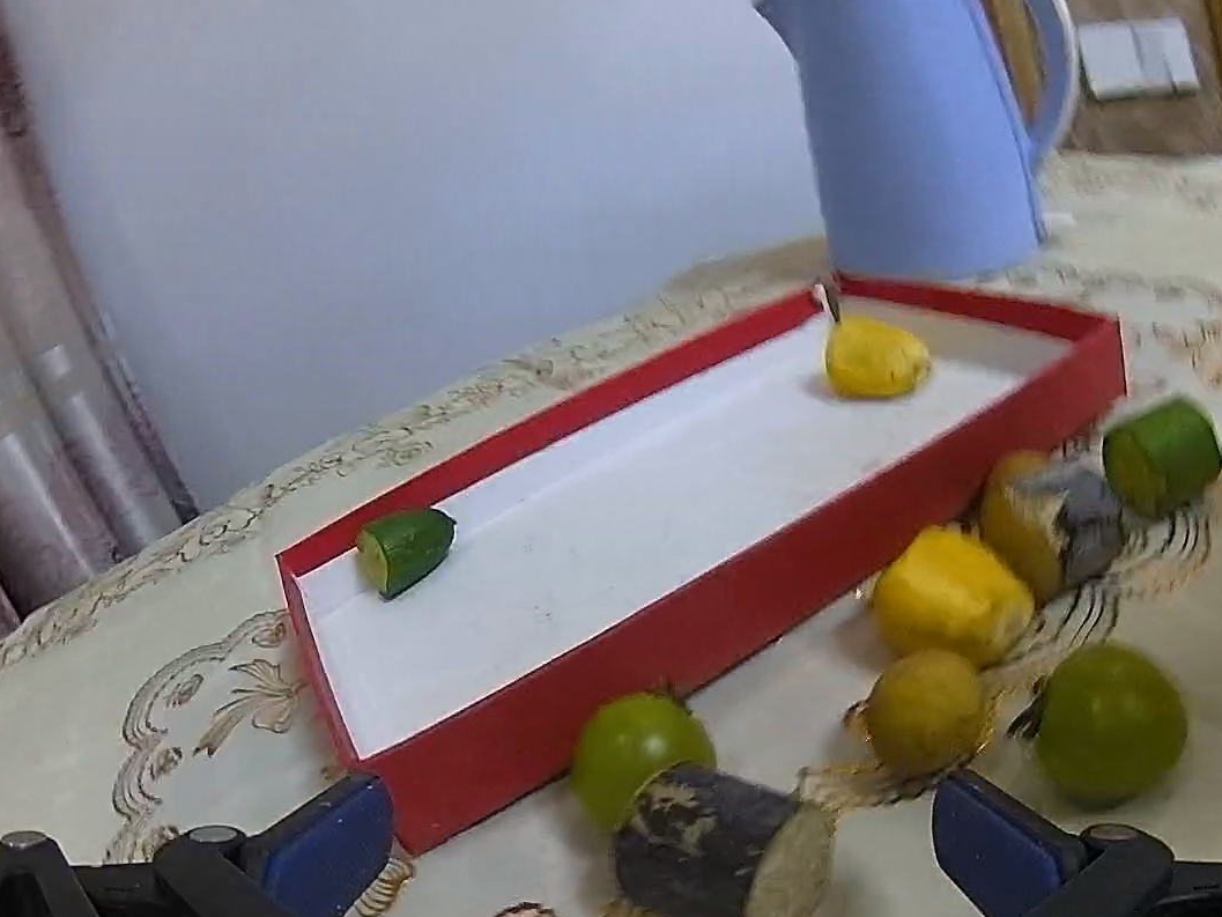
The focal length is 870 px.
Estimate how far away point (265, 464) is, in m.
1.21
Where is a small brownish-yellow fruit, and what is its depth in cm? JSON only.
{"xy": [927, 709], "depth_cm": 18.6}
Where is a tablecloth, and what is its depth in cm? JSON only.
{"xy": [95, 729], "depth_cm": 33.8}
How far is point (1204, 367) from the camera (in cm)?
32.0
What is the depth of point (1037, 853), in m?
0.10
